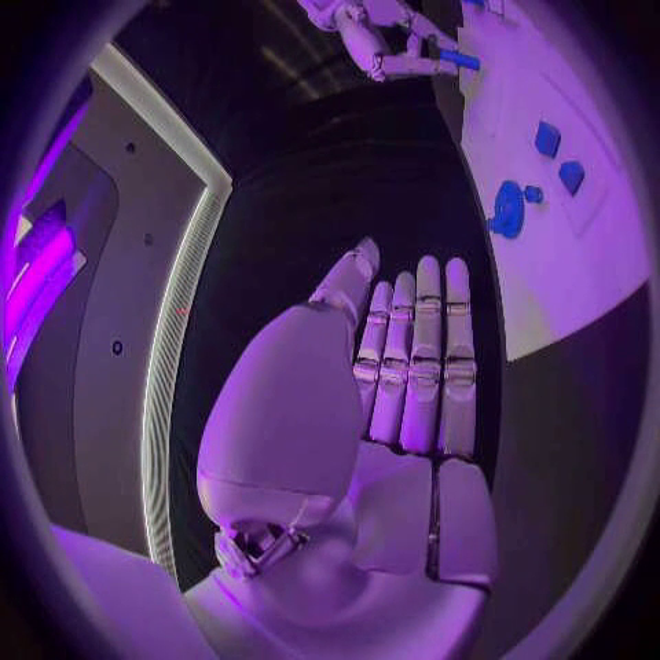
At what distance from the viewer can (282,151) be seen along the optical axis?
1338 millimetres

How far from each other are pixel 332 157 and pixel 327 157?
0.116ft

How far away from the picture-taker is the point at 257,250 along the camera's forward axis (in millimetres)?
1031

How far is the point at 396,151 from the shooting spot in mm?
830

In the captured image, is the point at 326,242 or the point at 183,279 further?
the point at 183,279

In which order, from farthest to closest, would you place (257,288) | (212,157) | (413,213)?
(212,157)
(257,288)
(413,213)

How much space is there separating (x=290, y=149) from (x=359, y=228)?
112.8cm

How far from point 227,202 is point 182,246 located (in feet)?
1.831

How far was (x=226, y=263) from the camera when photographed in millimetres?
1152

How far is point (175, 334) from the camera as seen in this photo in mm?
1129

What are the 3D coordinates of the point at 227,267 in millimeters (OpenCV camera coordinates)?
(-714, -338, 1129)

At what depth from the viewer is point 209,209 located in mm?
1395

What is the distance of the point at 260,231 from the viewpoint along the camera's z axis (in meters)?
1.079

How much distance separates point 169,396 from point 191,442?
0.407m

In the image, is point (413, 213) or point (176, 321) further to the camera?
point (176, 321)

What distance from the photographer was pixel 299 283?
0.836 metres

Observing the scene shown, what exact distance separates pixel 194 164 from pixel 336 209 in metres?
1.600

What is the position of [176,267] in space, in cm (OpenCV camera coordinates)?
(-127.3, -40.5, 117.9)

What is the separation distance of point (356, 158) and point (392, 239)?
0.581 meters

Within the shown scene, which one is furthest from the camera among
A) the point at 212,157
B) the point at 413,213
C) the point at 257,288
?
the point at 212,157

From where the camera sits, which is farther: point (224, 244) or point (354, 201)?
point (224, 244)

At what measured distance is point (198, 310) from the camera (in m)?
1.156

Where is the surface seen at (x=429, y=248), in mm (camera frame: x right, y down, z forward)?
(381, -252, 634)
